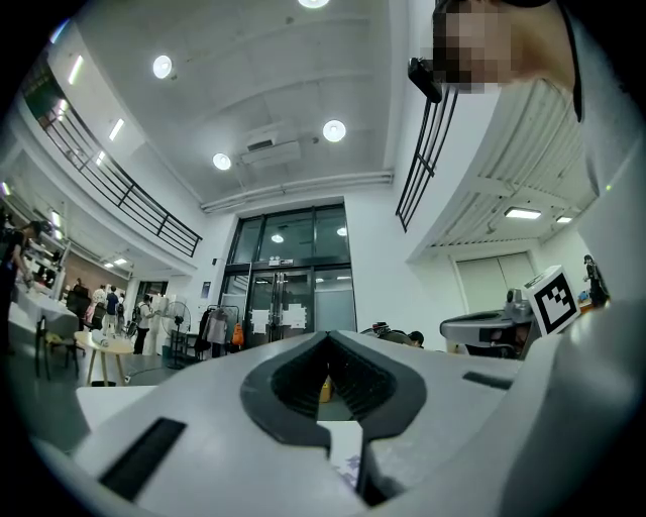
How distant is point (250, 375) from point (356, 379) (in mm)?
56

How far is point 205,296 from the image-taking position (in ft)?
10.65

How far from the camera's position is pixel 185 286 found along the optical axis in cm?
335.5

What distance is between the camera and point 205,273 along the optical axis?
3469mm

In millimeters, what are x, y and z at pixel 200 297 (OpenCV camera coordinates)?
(-3235, 1013, 3240)

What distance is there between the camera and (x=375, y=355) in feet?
0.23

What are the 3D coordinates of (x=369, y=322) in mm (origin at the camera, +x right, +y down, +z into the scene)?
(862, 1294, 2887)

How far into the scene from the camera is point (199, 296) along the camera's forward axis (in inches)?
127.99

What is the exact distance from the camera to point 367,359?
0.223 feet

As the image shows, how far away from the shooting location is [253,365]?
62mm

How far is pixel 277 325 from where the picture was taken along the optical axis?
127.78 inches

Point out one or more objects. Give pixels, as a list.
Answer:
- towel [350, 466]

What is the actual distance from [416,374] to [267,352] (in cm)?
7.5
